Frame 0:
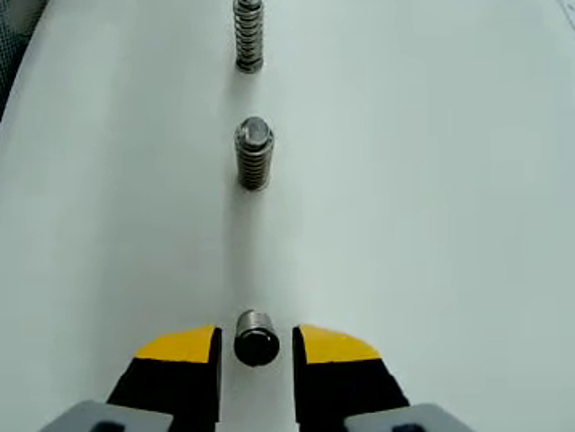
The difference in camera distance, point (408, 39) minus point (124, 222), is 4.3 cm.
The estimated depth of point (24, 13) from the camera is 19.0 cm.
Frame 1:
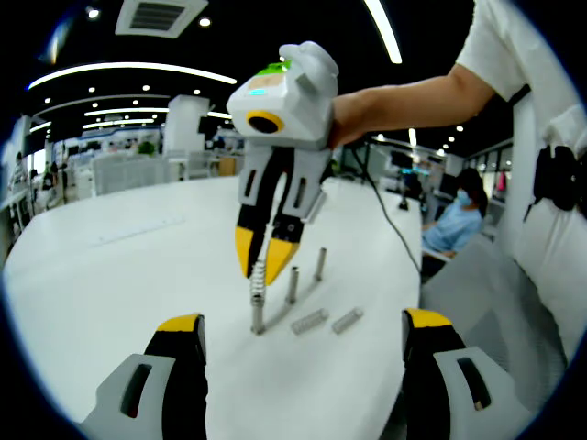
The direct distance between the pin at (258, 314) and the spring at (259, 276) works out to 5.4 cm.
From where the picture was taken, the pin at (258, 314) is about 19.2 cm away.
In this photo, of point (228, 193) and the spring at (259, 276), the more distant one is point (228, 193).
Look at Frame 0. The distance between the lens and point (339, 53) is 20.4 cm.
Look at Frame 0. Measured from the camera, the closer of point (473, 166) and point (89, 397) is point (89, 397).
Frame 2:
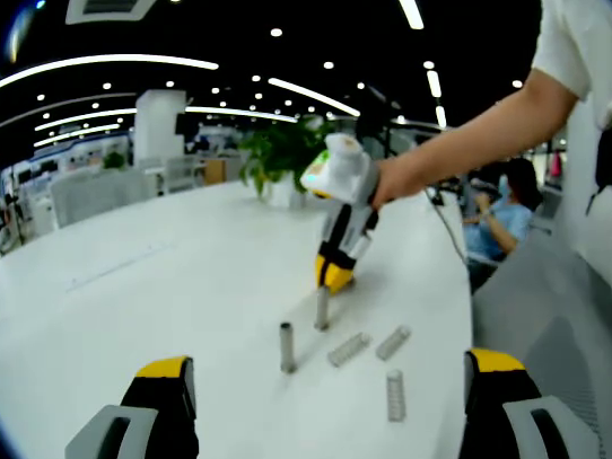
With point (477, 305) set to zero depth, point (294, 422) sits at -15.1 cm.
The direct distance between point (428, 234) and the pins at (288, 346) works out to 56.3 cm.
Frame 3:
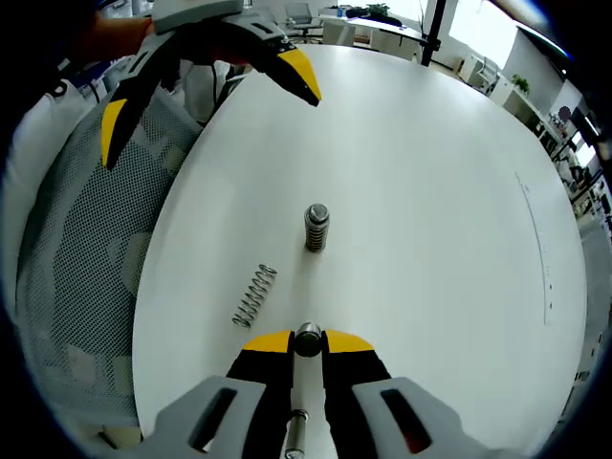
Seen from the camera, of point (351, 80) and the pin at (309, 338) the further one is point (351, 80).
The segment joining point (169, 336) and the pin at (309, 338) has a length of 13.9 cm.
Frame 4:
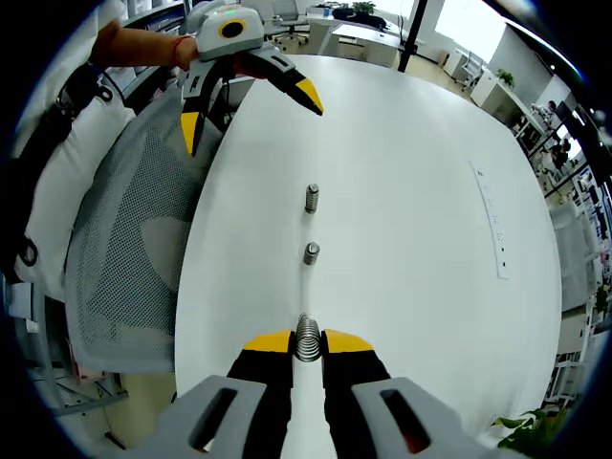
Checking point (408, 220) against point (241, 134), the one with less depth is point (408, 220).
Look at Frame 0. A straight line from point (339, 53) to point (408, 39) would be 6.0 cm long.
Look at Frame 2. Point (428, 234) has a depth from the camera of 61.5 cm.
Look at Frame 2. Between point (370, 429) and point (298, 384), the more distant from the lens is point (298, 384).
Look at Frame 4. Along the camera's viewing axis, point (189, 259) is 25.5 cm out.
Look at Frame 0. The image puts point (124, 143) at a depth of 17.8 cm.
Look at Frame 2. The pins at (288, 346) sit 19.3 cm from the camera.
